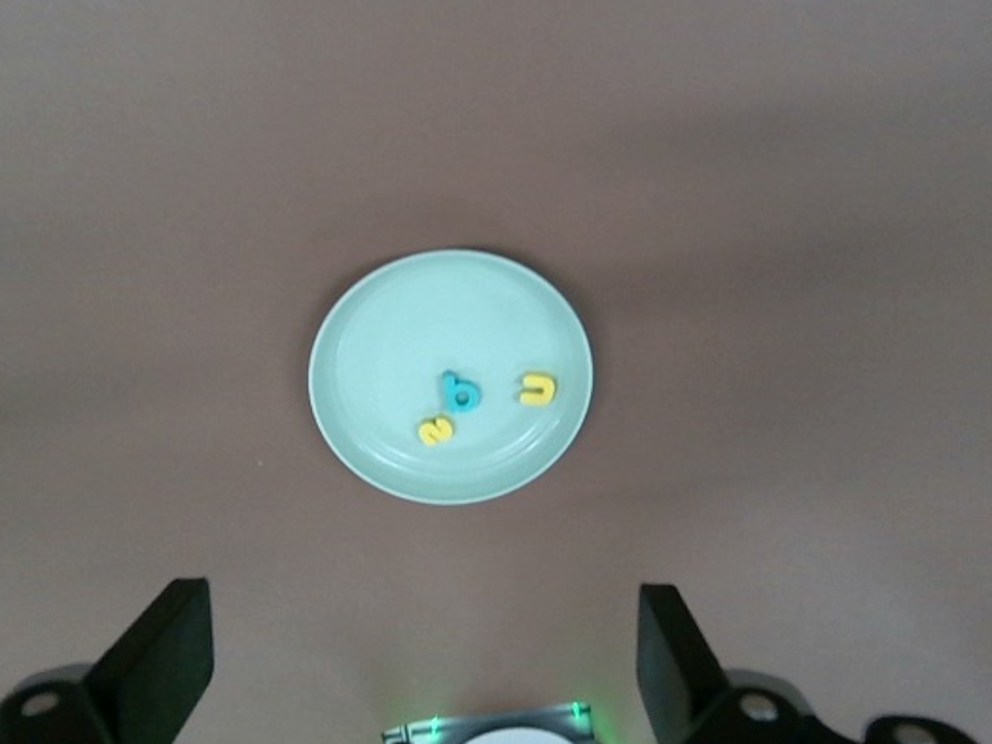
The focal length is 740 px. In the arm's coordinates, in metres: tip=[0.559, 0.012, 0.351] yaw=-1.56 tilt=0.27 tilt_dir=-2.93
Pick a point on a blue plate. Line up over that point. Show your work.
Blue plate: at (451, 360)
Spot straight below the gripper: (426, 228)
Gap right in the image ~ 0.014 m
Gap up in the image ~ -0.097 m
Image right, in the arm's axes = (cos(yaw), sin(yaw)) = (cos(-1.56), sin(-1.56)) = (0.011, -1.000)
Image up, in the arm's axes = (-sin(yaw), cos(yaw)) = (1.000, 0.011)
Move = gap right * image right + gap up * image up = 0.014 * (0.011, -1.000) + (-0.097) * (1.000, 0.011) = (-0.097, -0.015) m
New position = tip + move = (0.559, 0.012) + (-0.097, -0.015) = (0.462, -0.003) m
Distance to move = sqrt((-0.097)**2 + (-0.015)**2) = 0.098 m
Lined up before moving (within 0.02 m)? 0.098 >= 0.02, so no
